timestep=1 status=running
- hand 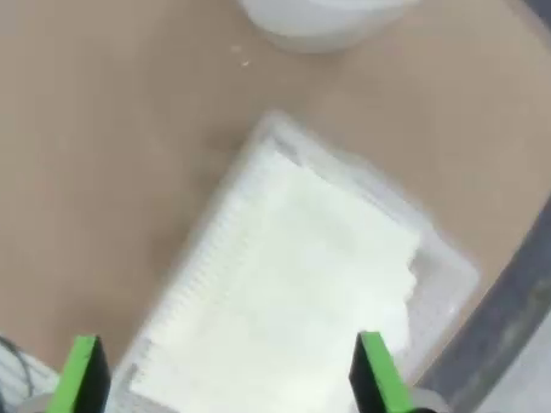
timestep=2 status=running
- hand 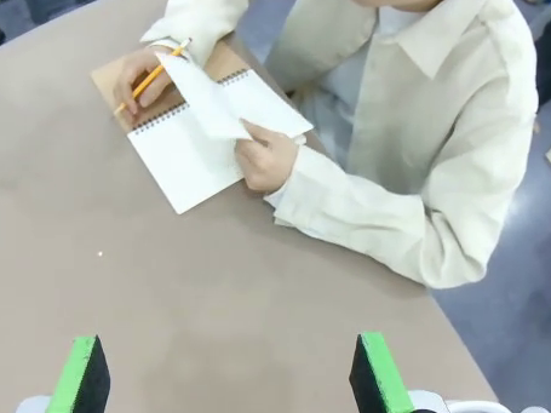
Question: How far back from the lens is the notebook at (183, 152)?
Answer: 58.4 cm

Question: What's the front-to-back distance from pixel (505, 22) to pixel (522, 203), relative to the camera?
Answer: 129.6 cm

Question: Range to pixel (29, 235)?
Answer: 51.1 cm

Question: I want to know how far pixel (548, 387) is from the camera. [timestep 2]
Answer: 142.2 cm

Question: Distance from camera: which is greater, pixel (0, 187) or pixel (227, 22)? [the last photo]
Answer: pixel (227, 22)

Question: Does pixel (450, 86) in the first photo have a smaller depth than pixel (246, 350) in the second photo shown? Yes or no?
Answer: yes

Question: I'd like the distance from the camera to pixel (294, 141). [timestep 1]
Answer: 32.4 cm

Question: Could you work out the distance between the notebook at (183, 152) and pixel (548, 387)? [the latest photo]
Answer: 167.7 cm

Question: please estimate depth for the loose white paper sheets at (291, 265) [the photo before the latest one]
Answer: 38.3 cm

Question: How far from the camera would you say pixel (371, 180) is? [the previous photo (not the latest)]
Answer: 32.9 cm

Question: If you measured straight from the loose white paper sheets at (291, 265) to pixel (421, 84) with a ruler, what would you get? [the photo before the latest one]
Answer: 20.8 cm

